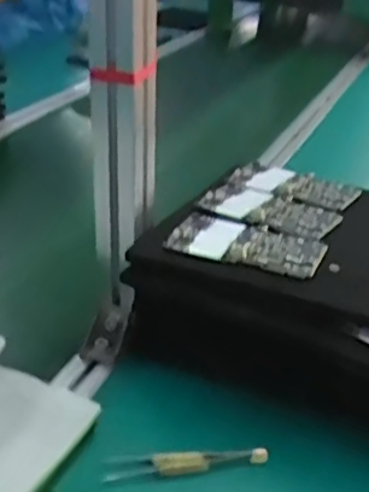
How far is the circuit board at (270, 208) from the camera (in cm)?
68.0
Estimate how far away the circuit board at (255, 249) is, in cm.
61.2
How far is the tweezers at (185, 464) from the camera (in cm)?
53.9
